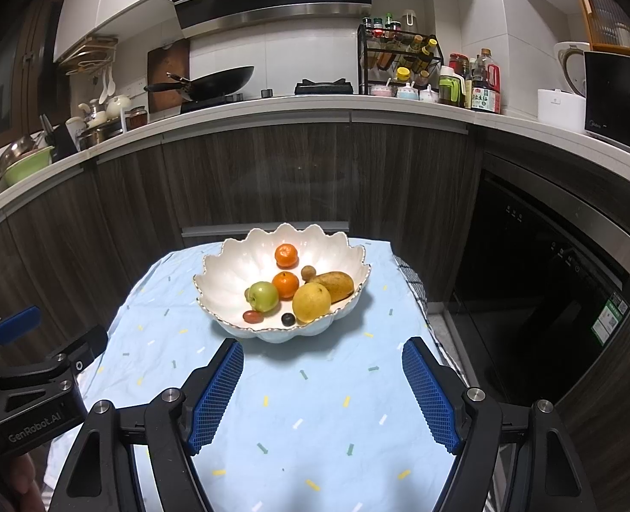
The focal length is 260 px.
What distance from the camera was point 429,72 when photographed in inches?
31.35

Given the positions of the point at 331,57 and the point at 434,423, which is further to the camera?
the point at 331,57

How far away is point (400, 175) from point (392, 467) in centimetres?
71.6

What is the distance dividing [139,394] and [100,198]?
90.6 cm

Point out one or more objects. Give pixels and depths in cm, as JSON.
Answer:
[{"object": "white scalloped bowl", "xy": [229, 275], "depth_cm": 47.1}, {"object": "brown pear", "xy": [333, 284], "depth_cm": 39.9}, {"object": "light blue cloth", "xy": [301, 424], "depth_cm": 25.2}, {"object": "green apple", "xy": [263, 295], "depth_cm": 38.8}, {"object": "yellow pear", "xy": [311, 302], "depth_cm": 35.3}]

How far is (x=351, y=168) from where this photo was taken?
2.376ft

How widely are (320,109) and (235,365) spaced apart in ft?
2.291

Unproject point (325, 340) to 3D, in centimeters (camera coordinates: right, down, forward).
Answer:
(1.5, 11.9, 36.2)

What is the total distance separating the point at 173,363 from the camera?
322mm

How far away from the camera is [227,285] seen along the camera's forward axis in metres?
0.453

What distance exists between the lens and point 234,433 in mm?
239

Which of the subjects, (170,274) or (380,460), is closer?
(380,460)

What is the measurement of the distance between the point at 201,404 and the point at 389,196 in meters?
0.773

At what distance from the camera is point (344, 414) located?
261 mm

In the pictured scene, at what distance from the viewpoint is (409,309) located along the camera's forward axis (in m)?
0.392

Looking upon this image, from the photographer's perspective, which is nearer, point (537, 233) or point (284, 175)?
point (537, 233)

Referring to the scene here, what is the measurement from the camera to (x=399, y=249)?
0.855 meters

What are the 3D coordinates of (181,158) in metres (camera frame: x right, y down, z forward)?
(-0.421, -0.313, 0.717)
